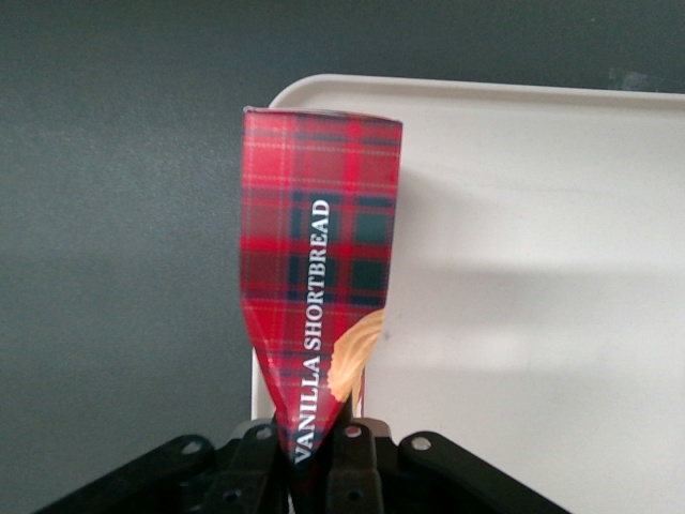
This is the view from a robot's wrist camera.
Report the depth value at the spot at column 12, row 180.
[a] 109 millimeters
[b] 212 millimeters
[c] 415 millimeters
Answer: b
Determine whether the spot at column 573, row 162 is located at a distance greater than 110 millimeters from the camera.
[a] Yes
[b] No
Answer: a
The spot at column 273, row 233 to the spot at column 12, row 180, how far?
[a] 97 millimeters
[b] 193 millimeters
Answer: b
